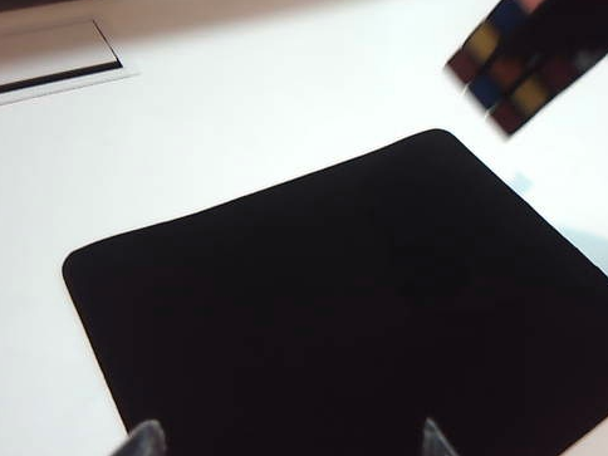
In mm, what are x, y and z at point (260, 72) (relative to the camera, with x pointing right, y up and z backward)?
(-45, 162, -596)

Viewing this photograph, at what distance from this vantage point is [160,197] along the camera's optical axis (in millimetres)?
470

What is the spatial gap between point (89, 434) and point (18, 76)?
36.6 cm

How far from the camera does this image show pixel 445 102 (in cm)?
59.0

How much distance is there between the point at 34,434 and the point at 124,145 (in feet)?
0.822

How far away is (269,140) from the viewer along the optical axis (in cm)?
52.8

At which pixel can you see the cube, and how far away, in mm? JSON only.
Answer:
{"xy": [513, 58], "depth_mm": 306}

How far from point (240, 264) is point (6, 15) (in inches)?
16.09

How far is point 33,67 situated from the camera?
0.567 metres

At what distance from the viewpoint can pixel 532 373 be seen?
387 mm

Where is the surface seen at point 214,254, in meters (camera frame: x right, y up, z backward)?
(-0.067, -0.020, -0.434)

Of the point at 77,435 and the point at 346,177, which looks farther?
the point at 346,177

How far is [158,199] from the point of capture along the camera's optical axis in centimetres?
46.9

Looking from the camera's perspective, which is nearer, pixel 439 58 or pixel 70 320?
pixel 70 320

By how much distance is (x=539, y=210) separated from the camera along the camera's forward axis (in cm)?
49.6

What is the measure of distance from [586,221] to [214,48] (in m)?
0.412

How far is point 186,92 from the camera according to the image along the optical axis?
0.563 metres
